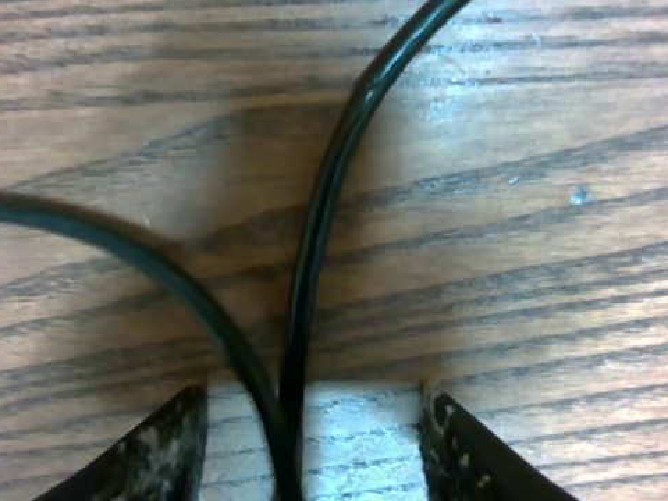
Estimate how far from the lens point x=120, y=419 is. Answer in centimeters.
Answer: 9.6 centimeters
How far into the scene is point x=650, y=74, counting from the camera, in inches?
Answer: 3.2 inches
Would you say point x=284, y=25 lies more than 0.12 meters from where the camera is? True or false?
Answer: false
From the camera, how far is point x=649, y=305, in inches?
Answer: 3.6 inches
